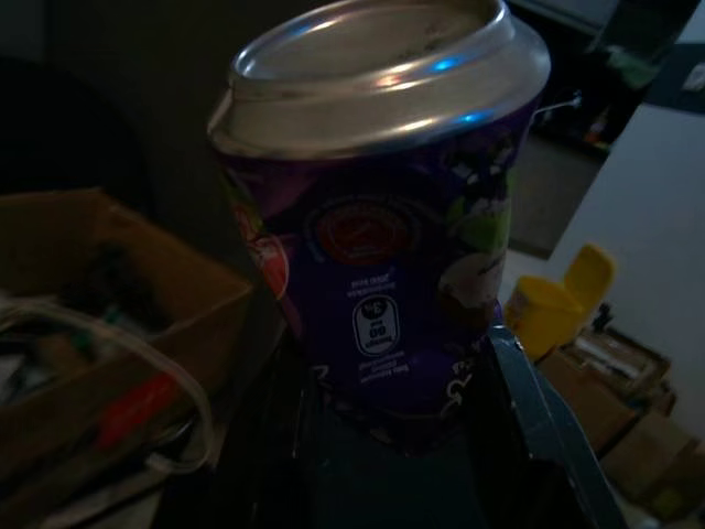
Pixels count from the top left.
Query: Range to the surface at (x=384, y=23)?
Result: ~7.5 centimeters.
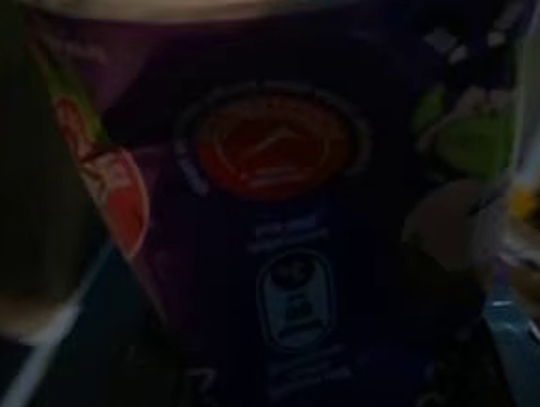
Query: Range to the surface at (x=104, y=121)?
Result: ~6.1 centimeters.
